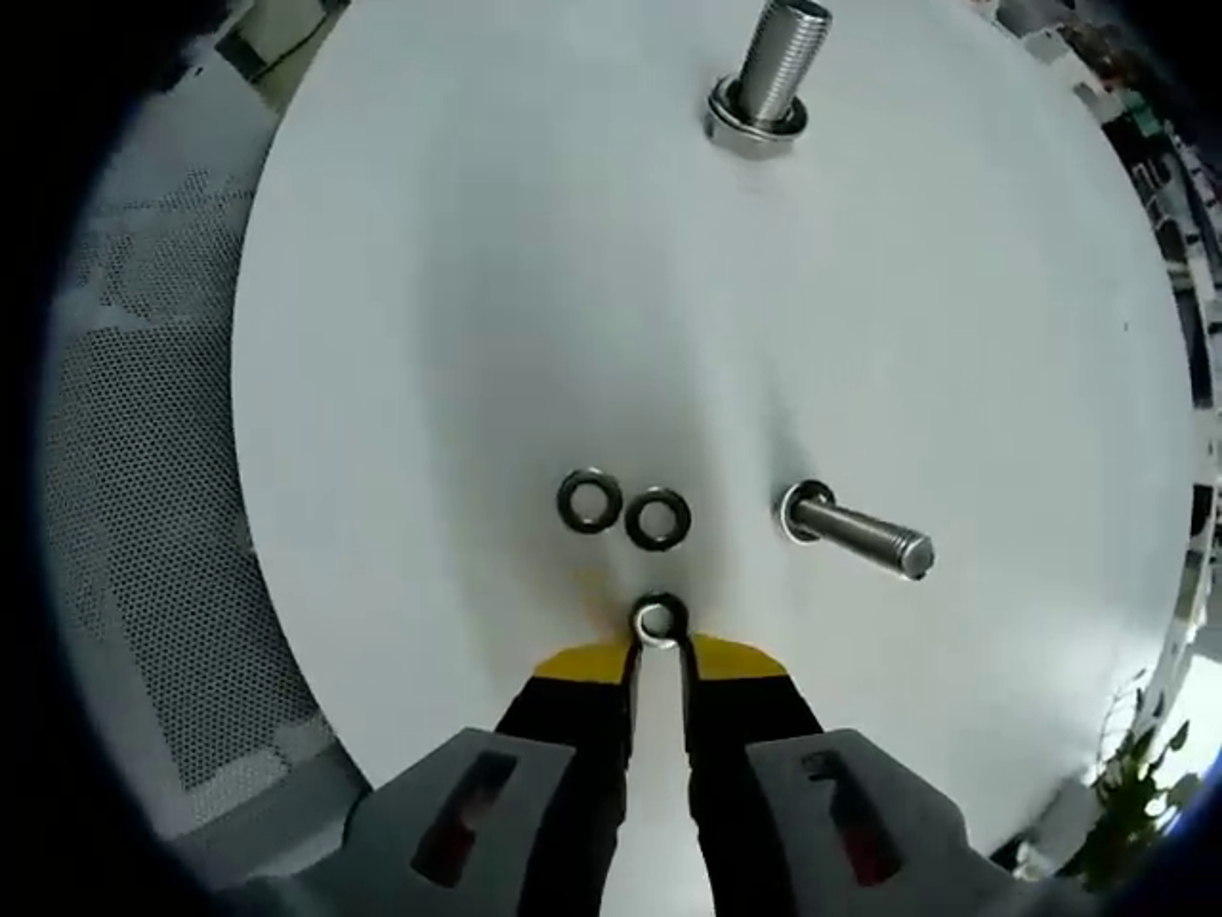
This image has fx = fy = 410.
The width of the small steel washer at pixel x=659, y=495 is 1.9 cm.
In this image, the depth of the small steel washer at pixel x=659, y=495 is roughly 11.7 cm.
